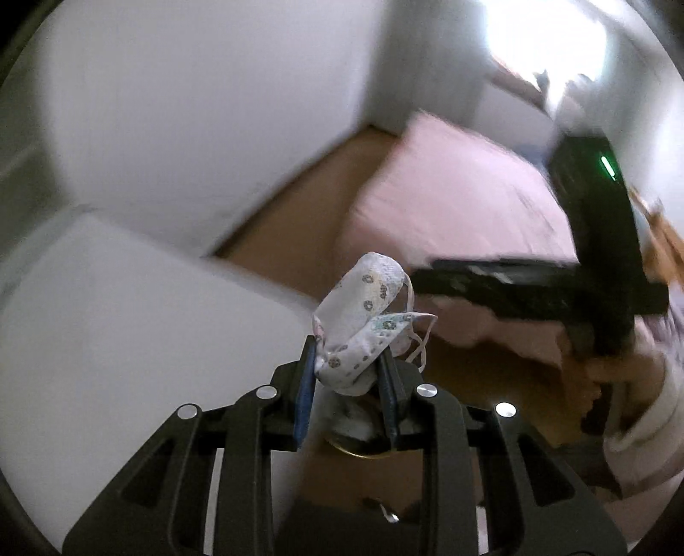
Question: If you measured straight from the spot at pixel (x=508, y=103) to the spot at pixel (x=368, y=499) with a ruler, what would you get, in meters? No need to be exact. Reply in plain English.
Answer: Somewhere around 2.92 m.

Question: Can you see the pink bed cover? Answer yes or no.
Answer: Yes.

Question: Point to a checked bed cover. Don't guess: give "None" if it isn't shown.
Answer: None

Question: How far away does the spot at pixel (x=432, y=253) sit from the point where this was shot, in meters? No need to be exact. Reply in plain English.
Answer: I'd estimate 0.58 m.

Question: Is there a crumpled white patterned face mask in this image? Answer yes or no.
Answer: Yes.

